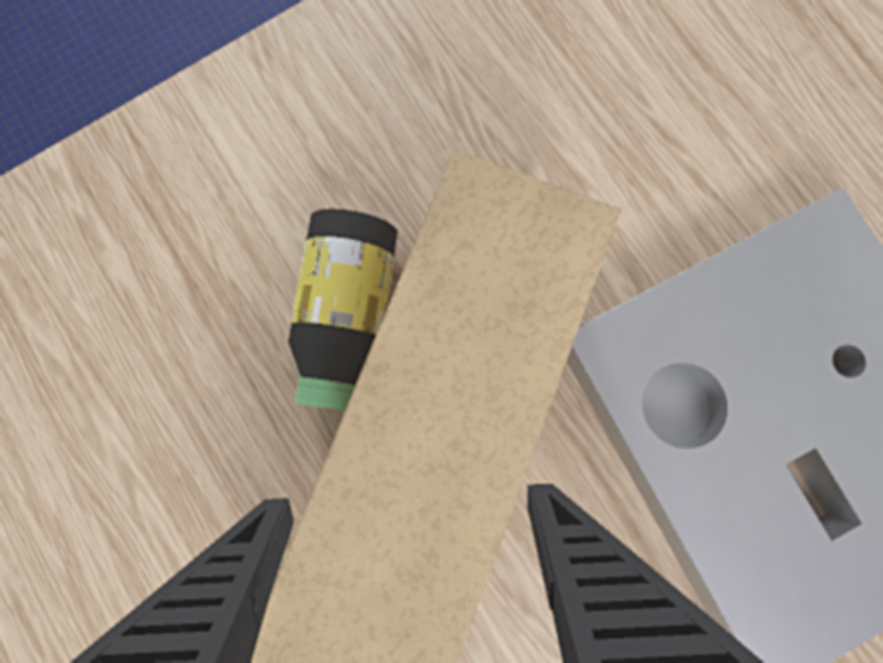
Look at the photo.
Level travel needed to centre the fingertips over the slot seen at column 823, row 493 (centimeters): 19.2 cm
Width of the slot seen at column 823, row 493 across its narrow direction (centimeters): 1.8 cm
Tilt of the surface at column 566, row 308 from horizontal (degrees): 0°
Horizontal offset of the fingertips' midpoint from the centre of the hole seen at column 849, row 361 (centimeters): 21.5 cm
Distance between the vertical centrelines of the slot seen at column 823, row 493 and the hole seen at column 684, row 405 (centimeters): 7.8 cm
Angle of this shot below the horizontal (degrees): 82°
